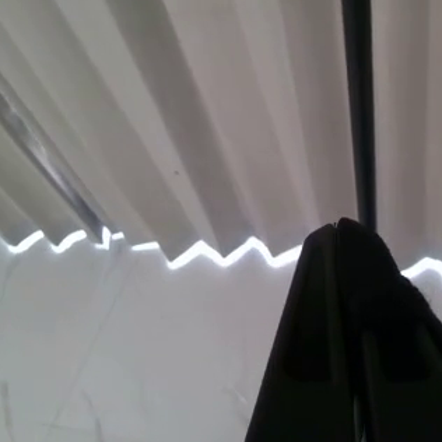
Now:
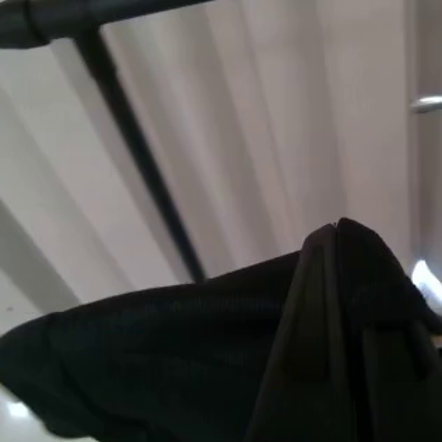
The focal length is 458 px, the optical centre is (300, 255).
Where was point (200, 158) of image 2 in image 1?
[378, 91]
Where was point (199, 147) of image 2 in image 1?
[380, 78]
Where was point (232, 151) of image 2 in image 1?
[415, 90]
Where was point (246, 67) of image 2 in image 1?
out of view
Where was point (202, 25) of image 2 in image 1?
out of view
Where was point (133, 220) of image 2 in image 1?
[290, 141]
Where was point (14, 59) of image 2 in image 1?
out of view
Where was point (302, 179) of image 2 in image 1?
out of view
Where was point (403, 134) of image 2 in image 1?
out of view
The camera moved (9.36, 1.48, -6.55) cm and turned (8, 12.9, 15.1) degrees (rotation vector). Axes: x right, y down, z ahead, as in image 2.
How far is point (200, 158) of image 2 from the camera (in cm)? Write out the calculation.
Match in image 1: (378, 91)
Lens distortion: small
Corrected for the turn = (378, 91) rotated by (-8, -12.9, -15.1) degrees = (239, 159)
Shift in x = 239 - 200 = 39 px
Pixels from centre = 239 - 300 = -61 px
Depth = (focal length * move right - pixels from centre * move ahead) / shift = (458 * 9.36 - (-61) * (-6.55)) / 39 = (4286.88 - 399.55) / 39 = 3887.33 / 39 = 99.7 cm
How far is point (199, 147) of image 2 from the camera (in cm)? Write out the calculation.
Match in image 1: (380, 78)
Lens distortion: small
Corrected for the turn = (380, 78) rotated by (-8, -12.9, -15.1) degrees = (238, 148)
Shift in x = 238 - 199 = 39 px
Pixels from centre = 238 - 300 = -62 px
Depth = (focal length * move right - pixels from centre * move ahead) / shift = (458 * 9.36 - (-62) * (-6.55)) / 39 = (4286.88 - 406.1) / 39 = 3880.78 / 39 = 99.5 cm
